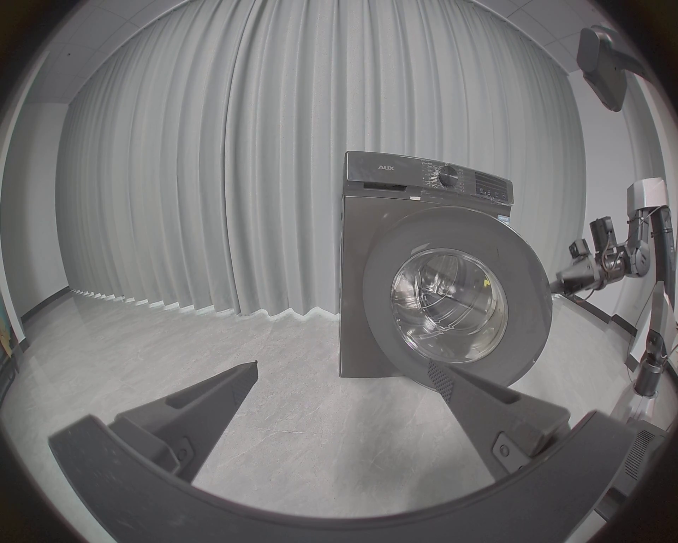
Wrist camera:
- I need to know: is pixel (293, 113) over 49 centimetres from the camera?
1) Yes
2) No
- 1)
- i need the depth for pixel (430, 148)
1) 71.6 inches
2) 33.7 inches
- 2)
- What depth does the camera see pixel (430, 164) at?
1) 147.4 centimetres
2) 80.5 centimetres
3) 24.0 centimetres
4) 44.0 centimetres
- 4)
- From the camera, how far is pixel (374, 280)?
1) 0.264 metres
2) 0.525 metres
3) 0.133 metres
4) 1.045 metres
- 2)
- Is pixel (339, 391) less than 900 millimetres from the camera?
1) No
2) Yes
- 2)
